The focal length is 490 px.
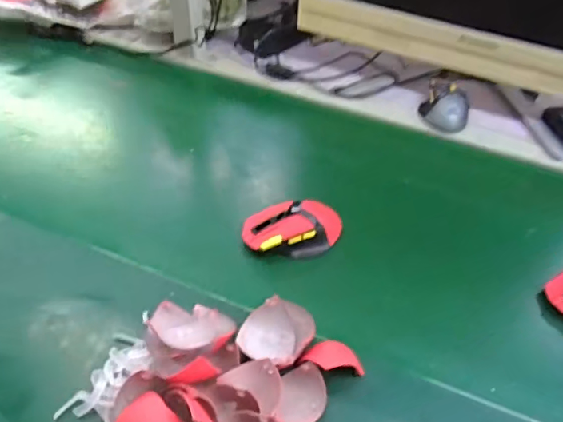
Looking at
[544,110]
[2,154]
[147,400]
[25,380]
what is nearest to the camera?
[147,400]

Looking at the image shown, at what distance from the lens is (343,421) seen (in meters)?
0.458

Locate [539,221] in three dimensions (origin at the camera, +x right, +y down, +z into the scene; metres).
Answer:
(0.335, 0.014, 0.629)

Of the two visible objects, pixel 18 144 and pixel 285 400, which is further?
pixel 18 144

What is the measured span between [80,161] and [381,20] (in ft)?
1.622

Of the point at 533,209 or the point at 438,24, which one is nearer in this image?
the point at 533,209

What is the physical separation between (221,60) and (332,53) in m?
0.217

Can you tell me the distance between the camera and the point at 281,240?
557 mm

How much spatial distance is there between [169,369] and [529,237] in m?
0.487

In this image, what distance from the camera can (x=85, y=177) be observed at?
671 mm

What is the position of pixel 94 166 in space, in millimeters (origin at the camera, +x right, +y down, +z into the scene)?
(-253, -60, 678)

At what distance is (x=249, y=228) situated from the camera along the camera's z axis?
23.11 inches

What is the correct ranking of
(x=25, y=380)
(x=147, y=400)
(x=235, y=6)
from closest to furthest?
(x=147, y=400)
(x=25, y=380)
(x=235, y=6)

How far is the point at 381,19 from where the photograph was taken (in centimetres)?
76.9

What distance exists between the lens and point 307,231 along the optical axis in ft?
1.856

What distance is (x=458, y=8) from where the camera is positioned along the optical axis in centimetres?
108.8

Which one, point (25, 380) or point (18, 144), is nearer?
point (25, 380)

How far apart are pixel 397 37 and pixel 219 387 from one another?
1.943ft

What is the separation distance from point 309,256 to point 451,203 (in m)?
0.238

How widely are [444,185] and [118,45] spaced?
2.039 feet

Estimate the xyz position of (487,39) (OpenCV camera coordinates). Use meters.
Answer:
(0.295, -0.245, 0.707)

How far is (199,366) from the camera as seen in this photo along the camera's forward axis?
0.421m

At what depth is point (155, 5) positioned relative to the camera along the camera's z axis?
2.858 feet
